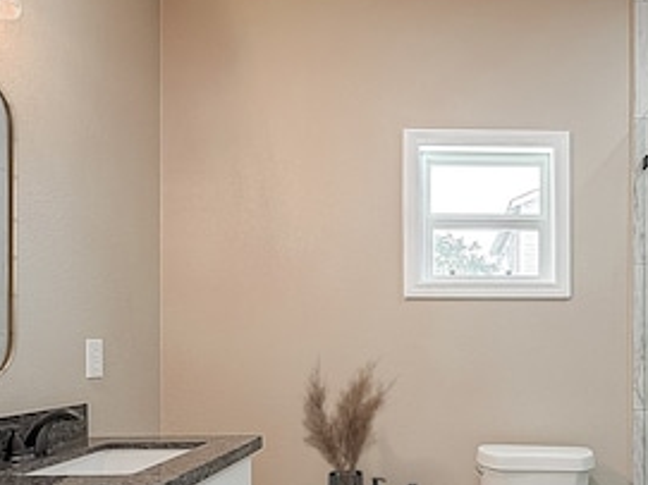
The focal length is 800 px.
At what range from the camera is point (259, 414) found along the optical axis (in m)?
3.10

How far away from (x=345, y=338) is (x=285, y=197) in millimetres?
586

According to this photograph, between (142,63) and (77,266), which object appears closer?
(77,266)

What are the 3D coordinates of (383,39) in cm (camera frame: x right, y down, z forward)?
(24, -78, 313)

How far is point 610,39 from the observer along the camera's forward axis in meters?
3.00

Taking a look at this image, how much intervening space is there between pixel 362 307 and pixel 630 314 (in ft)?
3.39

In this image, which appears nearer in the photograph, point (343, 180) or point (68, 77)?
point (68, 77)

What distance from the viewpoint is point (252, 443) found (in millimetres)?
2326

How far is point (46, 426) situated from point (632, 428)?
6.57ft

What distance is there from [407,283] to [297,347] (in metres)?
0.48

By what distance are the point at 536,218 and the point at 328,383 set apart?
1022 mm

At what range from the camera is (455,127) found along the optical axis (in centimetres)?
306

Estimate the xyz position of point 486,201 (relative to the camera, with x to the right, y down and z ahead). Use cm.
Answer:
(64, -16, 306)

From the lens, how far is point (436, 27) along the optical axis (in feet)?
10.2

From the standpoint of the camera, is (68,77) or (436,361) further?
(436,361)

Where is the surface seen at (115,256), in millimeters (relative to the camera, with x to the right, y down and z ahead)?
(-667, 54, 2824)

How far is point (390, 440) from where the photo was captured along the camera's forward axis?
3.00 metres

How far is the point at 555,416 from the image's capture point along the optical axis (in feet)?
9.56

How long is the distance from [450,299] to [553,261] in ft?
1.39

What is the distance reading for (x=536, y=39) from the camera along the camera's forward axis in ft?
9.97

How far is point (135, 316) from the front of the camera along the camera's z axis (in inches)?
116
